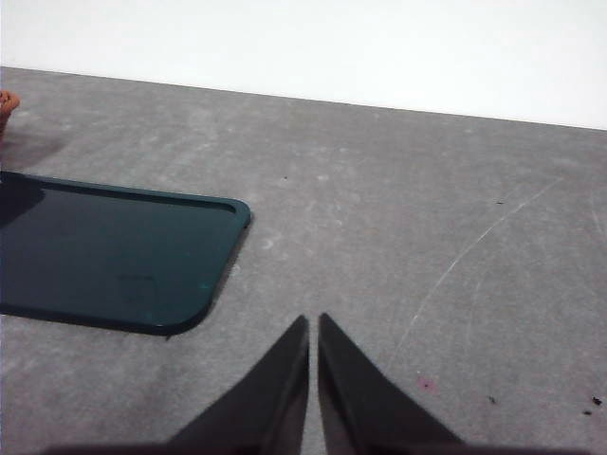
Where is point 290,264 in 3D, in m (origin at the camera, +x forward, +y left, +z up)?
(0.332, 0.016, -0.030)

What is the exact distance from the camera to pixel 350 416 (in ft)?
0.24

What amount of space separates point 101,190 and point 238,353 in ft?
0.77

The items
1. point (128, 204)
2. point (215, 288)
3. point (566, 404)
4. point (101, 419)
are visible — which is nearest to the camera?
point (101, 419)

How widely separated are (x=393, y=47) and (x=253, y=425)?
25.85 inches

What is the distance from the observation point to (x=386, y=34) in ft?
2.07

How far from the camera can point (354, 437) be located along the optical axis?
0.239 ft

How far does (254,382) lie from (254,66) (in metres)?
0.66

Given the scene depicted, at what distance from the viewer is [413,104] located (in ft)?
2.23

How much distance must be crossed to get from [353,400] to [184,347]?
205 millimetres

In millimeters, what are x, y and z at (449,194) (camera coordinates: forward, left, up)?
(448, -144, 33)

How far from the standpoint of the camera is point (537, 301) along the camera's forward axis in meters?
0.32

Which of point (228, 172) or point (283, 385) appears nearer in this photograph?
point (283, 385)

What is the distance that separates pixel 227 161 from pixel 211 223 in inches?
5.20

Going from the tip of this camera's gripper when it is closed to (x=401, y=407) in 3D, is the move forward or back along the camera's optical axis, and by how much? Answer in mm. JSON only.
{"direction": "back", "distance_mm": 48}

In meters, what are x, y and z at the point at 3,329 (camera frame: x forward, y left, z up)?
(0.262, 0.188, -0.063)

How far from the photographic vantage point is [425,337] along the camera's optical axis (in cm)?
27.8

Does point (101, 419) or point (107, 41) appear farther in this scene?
point (107, 41)

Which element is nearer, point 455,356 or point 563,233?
point 455,356

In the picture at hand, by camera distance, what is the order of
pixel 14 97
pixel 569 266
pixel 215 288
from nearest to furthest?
pixel 215 288 → pixel 569 266 → pixel 14 97

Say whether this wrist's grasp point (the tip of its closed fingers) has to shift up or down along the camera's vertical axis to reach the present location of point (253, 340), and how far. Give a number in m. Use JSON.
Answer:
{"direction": "down", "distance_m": 0.042}

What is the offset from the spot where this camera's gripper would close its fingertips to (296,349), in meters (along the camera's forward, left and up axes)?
(-0.025, 0.004, 0.001)

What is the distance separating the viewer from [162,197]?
395 millimetres

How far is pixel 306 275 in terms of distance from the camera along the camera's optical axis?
32.3 centimetres

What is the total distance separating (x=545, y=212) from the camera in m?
0.43

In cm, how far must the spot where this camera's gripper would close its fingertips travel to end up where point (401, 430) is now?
5.6

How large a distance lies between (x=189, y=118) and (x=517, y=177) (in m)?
0.42
